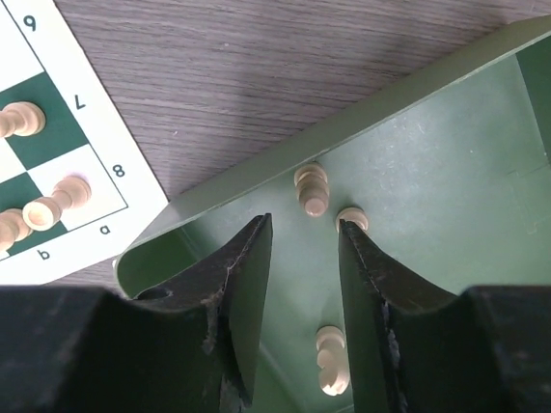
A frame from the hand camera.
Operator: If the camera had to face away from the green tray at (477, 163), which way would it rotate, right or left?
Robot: left
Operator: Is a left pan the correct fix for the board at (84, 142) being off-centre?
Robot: yes
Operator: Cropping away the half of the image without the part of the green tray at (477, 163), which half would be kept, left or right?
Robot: right
